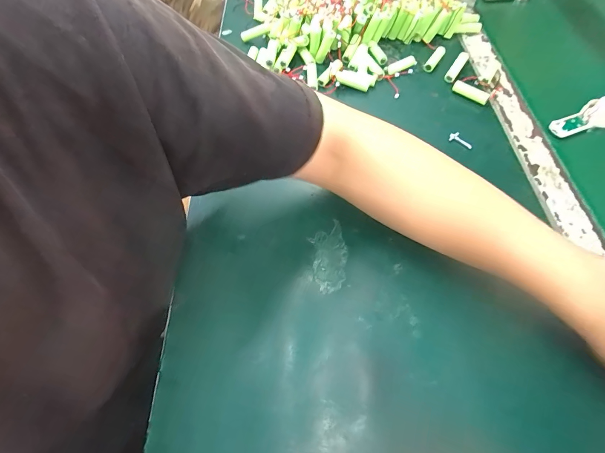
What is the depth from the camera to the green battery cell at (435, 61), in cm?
51.3
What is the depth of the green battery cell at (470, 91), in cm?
47.1
